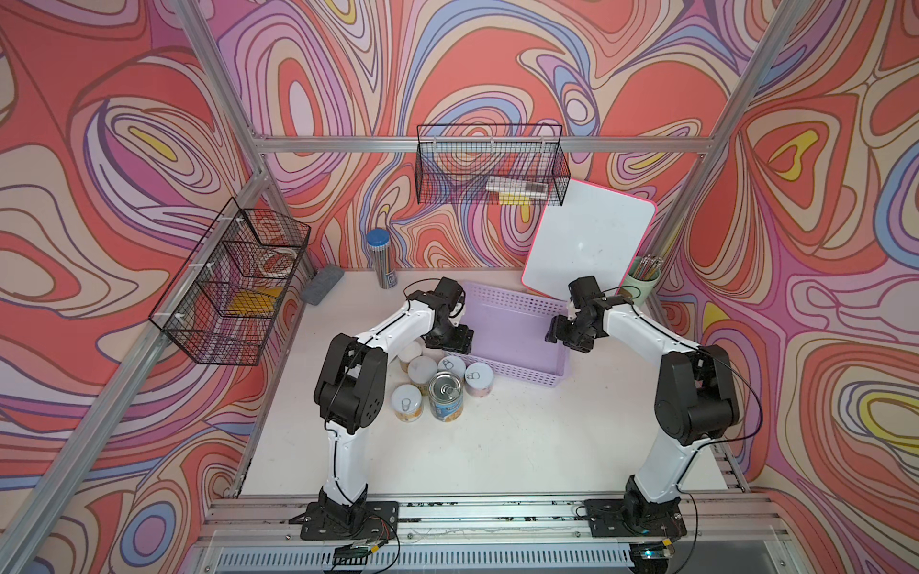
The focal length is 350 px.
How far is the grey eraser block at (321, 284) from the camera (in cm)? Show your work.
Endpoints: (304, 301), (338, 267)
True size ≈ 15.8 cm
Size in the image = √((338 - 304)² + (301 - 267)²) = 48 px
Distance from the camera = focal length · true size / size in the image = 350 · 15.8 / 48 = 115.2 cm
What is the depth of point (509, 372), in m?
0.936
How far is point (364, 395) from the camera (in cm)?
52.3
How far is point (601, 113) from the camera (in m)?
0.883
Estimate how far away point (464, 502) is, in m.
0.784
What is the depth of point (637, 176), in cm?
100.4
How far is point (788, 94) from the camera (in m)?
0.717
